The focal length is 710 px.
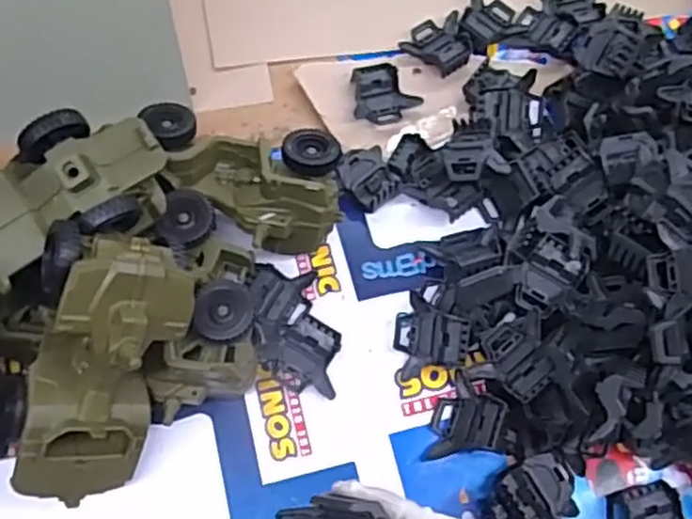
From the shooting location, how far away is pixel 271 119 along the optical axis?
0.63 metres

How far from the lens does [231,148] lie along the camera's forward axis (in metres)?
0.55

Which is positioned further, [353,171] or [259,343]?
[353,171]

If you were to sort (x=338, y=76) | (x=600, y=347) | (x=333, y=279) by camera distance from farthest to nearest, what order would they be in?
1. (x=338, y=76)
2. (x=333, y=279)
3. (x=600, y=347)

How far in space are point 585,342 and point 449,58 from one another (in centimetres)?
29.9

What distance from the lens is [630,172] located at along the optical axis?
1.684 feet

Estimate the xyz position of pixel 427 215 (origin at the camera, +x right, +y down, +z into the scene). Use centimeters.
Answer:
(6.9, -3.7, 59.9)

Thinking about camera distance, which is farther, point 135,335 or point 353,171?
point 353,171

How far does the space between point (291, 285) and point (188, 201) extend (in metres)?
0.11

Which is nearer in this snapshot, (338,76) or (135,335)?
(135,335)

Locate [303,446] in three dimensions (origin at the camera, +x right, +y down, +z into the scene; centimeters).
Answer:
(-3.2, 13.8, 52.1)

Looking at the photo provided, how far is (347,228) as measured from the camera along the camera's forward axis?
59.6cm

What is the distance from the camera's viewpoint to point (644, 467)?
1.713ft

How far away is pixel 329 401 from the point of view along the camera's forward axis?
1.758 feet

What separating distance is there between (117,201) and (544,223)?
305 millimetres

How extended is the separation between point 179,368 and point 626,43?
1.416 ft

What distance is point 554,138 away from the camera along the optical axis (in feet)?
1.92

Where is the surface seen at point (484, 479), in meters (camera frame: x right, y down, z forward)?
(0.101, 0.160, 0.514)

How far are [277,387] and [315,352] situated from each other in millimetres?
39

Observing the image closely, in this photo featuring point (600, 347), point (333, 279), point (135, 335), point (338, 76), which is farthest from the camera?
point (338, 76)

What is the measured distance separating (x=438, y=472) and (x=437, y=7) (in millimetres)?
435

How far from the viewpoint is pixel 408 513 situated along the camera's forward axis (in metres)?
0.34

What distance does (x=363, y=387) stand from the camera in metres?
0.54
